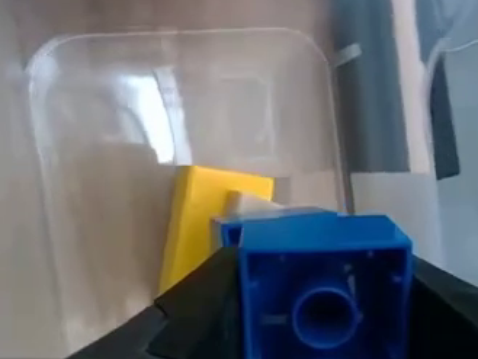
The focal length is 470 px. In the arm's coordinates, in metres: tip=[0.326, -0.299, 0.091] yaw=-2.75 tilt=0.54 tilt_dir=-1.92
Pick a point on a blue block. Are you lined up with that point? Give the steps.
Blue block: pixel (320, 314)
Spot straight below the gripper: (316, 265)
Gap right in the image ≈ -0.007 m
Gap up in the image ≈ -0.007 m
Image right, in the arm's axes = (cos(yaw), sin(yaw)) = (cos(-2.75), sin(-2.75)) = (-0.924, -0.382)
Image up, in the arm's axes = (-sin(yaw), cos(yaw)) = (0.382, -0.924)
Move = gap right * image right + gap up * image up = -0.007 * (-0.924, -0.382) + (-0.007) * (0.382, -0.924) = (0.004, 0.009) m
Target = tip + move = (0.326, -0.299) + (0.004, 0.009) = (0.330, -0.290) m
Length of the move = sqrt(0.004^2 + 0.009^2) = 0.010 m
Lined up (within 0.02 m)? 0.010 < 0.02, so yes
